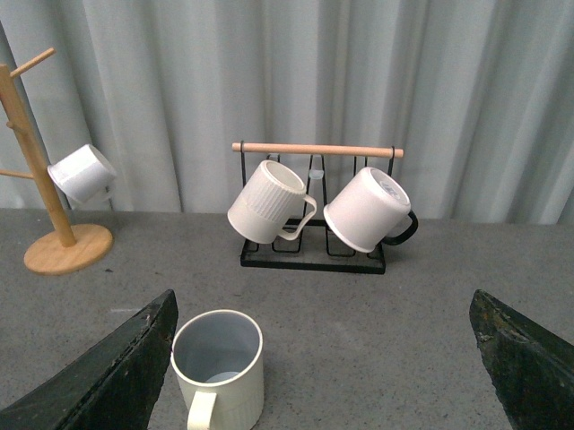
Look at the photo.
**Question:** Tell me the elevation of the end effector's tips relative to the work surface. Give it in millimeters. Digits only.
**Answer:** 281

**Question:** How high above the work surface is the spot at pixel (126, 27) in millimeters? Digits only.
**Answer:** 328

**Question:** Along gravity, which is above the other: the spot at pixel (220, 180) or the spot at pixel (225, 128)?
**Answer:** spot at pixel (225, 128)

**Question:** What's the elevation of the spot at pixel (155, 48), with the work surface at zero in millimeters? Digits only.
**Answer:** 299

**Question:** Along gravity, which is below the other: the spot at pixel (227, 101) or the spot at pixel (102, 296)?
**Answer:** spot at pixel (102, 296)

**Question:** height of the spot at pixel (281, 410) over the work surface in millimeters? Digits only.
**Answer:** 0

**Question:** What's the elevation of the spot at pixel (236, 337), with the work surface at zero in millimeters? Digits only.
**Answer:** 59

